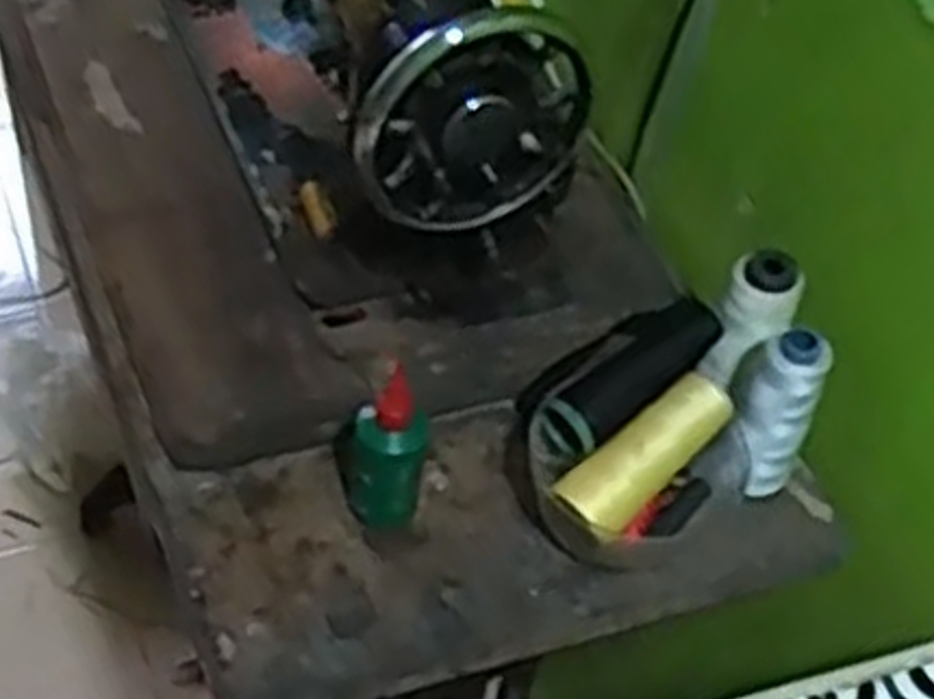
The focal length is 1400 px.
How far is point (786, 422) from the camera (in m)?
0.785
